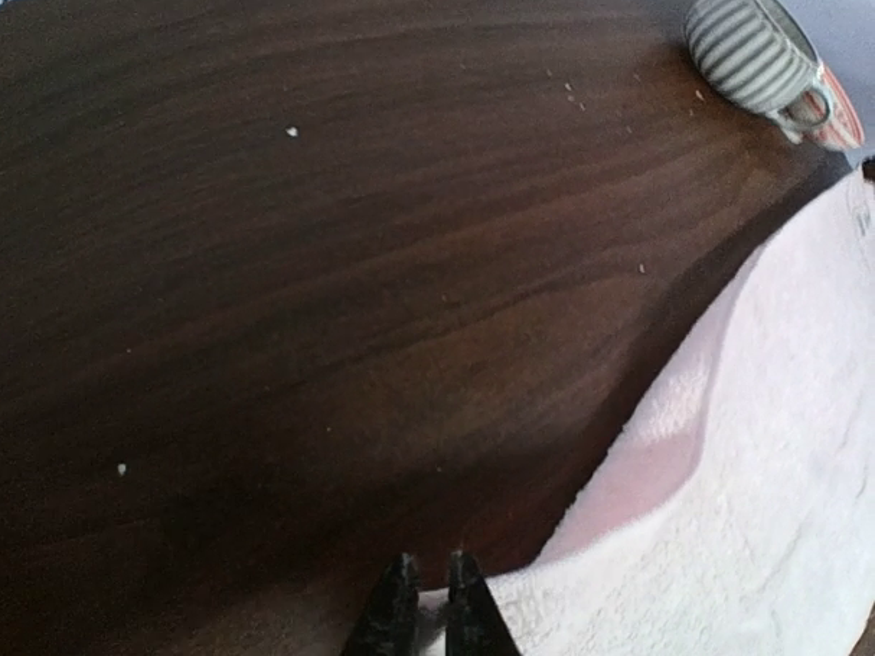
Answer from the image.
(1) Do you need to move left to be aligned with the towel at (720,534)? Reply YES or NO.
Solution: NO
(2) Do you need to move left to be aligned with the striped mug? Reply YES or NO.
Solution: NO
(3) In the wrist-mounted camera's frame, is an up or a down shift needed to point at the striped mug?
Solution: up
(4) Ignoring left-right and up-down, how far ahead of the fingers along the gripper's axis is the towel at (720,534) (mm)? No need to be exact.
Solution: roughly 56 millimeters
